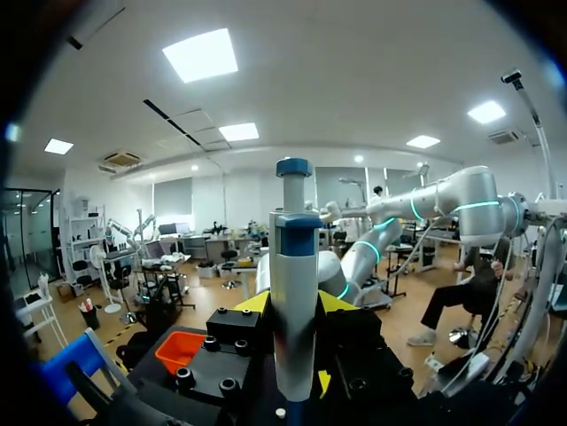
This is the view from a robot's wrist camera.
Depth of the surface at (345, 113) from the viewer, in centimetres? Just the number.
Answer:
238
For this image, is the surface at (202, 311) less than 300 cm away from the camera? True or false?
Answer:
true
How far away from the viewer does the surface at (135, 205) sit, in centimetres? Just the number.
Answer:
431
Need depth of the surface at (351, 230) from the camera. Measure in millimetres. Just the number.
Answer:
3976
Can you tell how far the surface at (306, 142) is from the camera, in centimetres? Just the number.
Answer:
362
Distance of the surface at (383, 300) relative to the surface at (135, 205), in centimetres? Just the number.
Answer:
661
